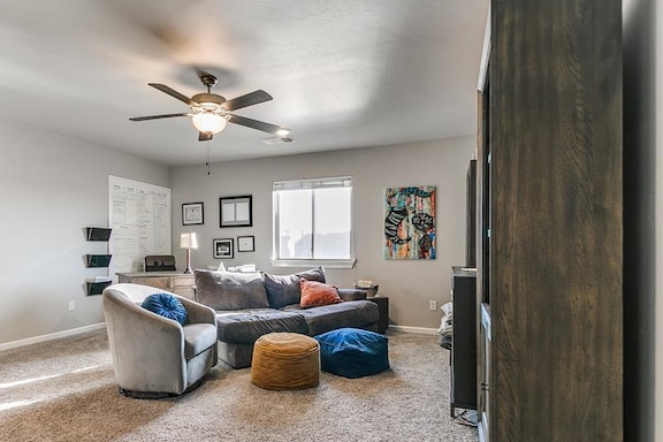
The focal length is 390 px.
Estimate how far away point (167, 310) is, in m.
3.214
